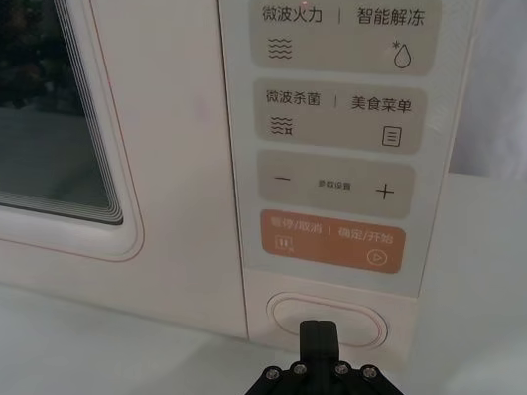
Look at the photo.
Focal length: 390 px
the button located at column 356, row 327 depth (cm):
18.0
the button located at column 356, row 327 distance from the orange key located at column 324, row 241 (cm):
4.9
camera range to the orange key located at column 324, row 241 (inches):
6.3
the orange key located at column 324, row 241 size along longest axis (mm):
58
